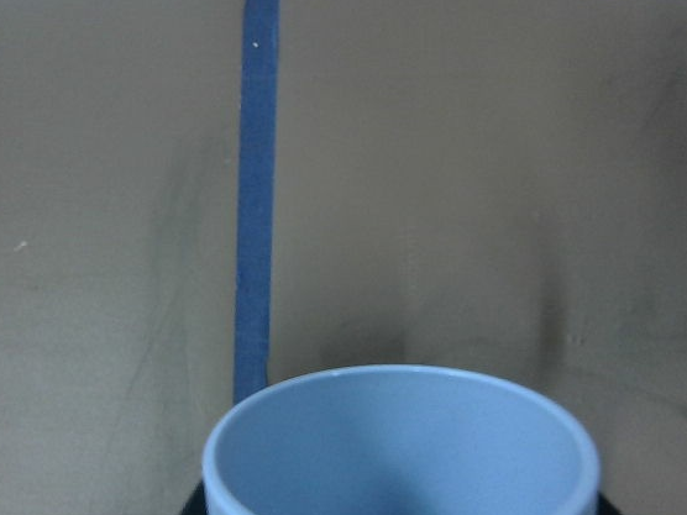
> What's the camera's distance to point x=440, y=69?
16.1 cm.
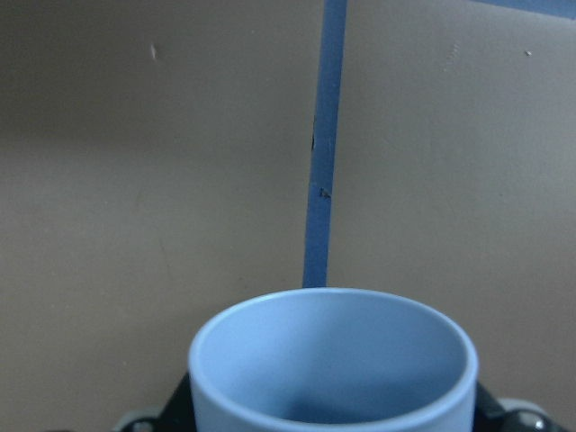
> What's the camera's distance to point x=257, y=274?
17.2 cm.
